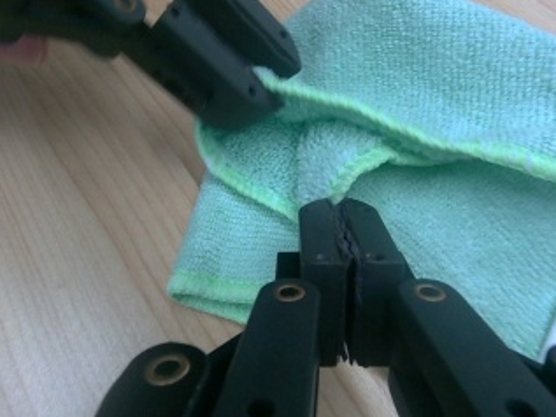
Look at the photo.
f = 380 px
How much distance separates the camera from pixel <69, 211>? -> 14.8 centimeters, roughly.
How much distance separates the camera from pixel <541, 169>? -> 9.4 centimeters, roughly.
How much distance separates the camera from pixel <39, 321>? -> 13.2 centimeters, roughly.
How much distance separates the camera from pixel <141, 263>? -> 13.7 centimeters, roughly.
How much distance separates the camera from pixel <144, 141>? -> 15.8 centimeters, roughly.
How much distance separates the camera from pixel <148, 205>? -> 14.6 centimeters, roughly.
